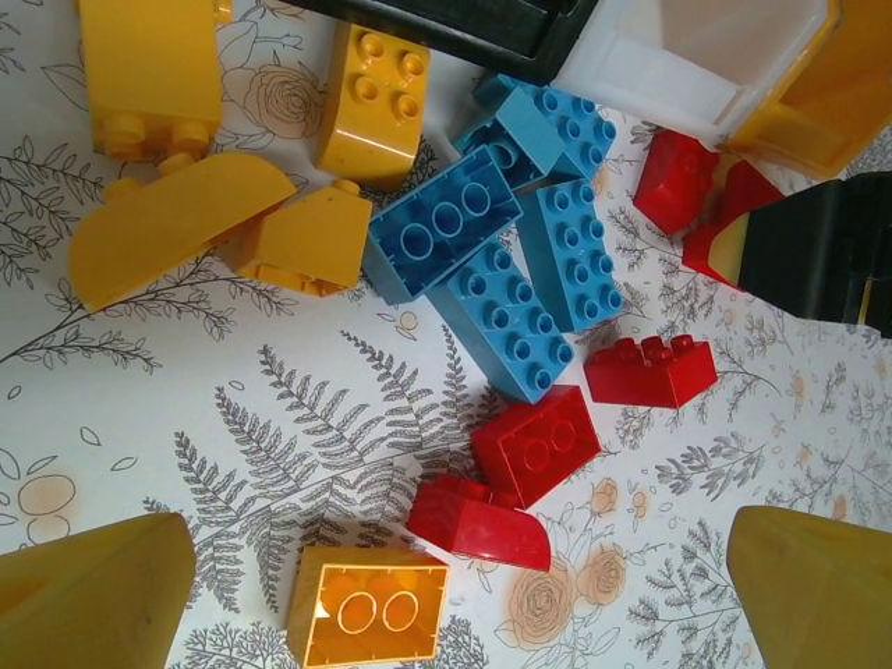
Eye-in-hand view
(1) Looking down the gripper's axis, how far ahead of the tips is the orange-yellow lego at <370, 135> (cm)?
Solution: 13.0 centimeters.
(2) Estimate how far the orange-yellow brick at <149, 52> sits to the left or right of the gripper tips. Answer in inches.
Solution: 3.2 inches to the left.
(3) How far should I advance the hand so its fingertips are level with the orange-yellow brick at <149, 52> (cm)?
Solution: 9.1 centimeters.
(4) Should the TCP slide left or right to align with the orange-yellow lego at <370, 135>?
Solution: Left.
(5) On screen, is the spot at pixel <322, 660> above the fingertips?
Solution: No.
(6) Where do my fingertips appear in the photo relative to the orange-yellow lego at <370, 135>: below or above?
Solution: Below.
